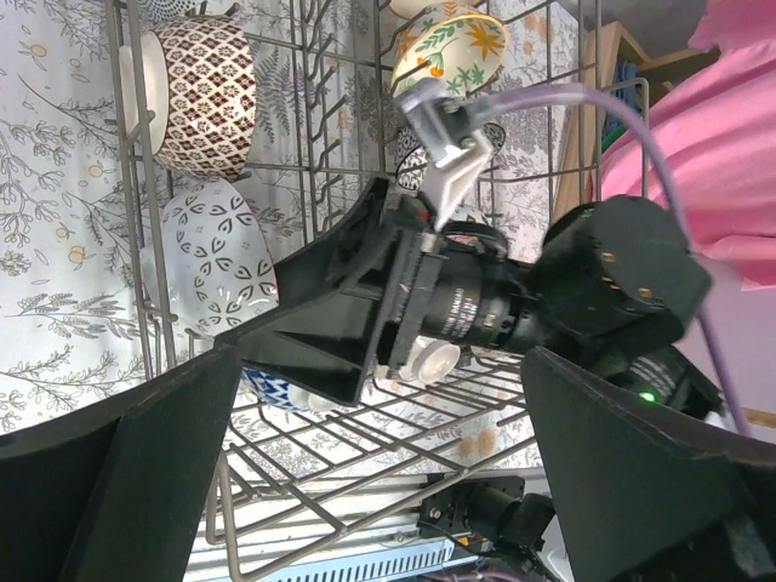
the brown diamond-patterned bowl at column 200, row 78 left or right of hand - Left
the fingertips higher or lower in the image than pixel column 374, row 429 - Higher
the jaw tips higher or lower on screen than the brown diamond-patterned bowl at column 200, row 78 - Lower
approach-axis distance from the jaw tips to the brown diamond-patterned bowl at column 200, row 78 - 0.201 metres
